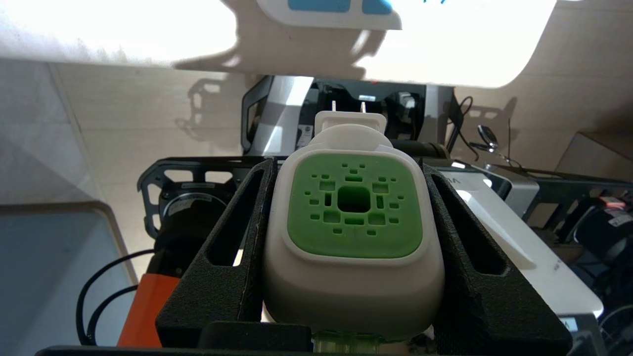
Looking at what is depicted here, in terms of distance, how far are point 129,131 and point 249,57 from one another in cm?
100.8

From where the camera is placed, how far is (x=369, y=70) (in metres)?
0.239

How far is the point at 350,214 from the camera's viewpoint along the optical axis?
0.267ft

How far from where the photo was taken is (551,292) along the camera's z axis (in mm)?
307

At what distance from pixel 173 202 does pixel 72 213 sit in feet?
3.484

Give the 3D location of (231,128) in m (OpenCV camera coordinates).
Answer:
(-0.283, -0.179, 1.083)

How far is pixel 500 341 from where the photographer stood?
6.0cm

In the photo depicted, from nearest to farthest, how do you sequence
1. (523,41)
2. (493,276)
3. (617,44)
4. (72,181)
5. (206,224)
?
(493,276)
(523,41)
(206,224)
(617,44)
(72,181)

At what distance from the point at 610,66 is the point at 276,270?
123.8cm

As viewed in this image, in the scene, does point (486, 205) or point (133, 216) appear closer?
point (486, 205)

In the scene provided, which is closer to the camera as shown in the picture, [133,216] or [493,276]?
[493,276]

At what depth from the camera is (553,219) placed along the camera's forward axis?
545 mm

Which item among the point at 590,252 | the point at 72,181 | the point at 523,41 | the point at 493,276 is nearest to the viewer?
the point at 493,276

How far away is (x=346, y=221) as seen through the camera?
81 millimetres

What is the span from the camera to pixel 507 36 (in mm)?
213

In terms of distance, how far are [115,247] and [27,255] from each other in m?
0.264

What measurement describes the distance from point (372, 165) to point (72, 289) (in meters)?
1.286

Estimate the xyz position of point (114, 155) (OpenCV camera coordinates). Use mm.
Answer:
(-691, -92, 1105)

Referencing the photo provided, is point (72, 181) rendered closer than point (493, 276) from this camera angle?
No

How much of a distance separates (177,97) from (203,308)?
1.057 m

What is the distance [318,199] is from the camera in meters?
0.083

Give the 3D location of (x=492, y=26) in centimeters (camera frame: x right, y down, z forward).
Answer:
(11.4, -10.1, 20.6)

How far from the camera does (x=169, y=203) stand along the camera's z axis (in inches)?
16.66
